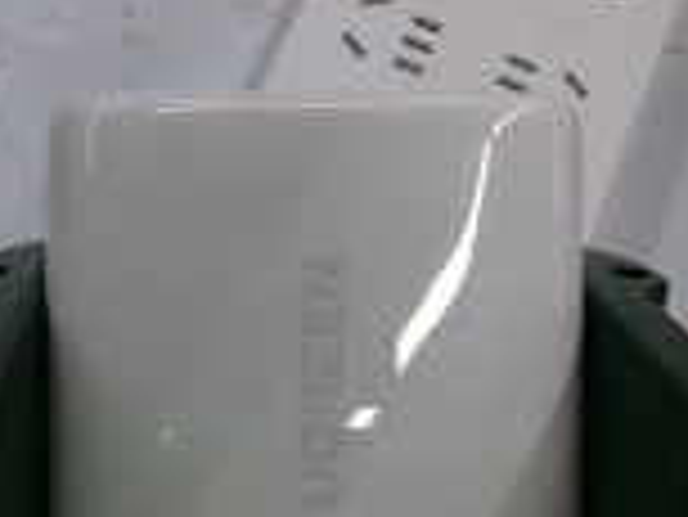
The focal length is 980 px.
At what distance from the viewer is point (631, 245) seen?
271mm

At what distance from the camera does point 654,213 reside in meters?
0.276

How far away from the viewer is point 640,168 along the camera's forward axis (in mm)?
279

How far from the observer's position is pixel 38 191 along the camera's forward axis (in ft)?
0.828

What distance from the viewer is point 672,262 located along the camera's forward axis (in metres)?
0.272
